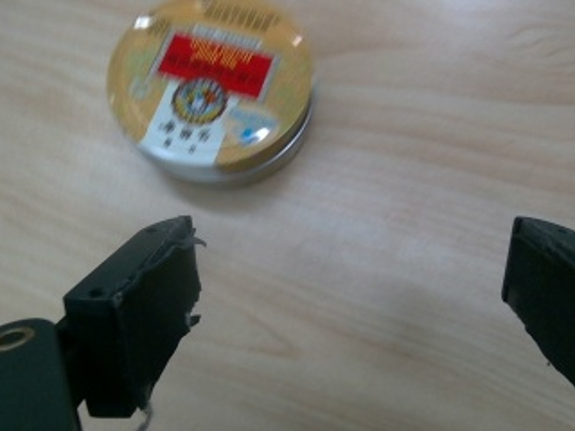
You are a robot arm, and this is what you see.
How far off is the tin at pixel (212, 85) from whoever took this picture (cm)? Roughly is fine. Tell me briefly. About 13 centimetres from the camera.
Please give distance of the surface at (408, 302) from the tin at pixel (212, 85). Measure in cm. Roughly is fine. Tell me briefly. 10 centimetres or so.
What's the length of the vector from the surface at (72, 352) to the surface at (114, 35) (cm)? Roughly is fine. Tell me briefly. approx 15 centimetres
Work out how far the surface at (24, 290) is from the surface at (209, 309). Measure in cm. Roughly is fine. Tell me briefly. Best guess: 7 centimetres.
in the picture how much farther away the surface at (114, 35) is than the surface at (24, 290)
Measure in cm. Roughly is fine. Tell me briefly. The surface at (114, 35) sits 3 centimetres further back.
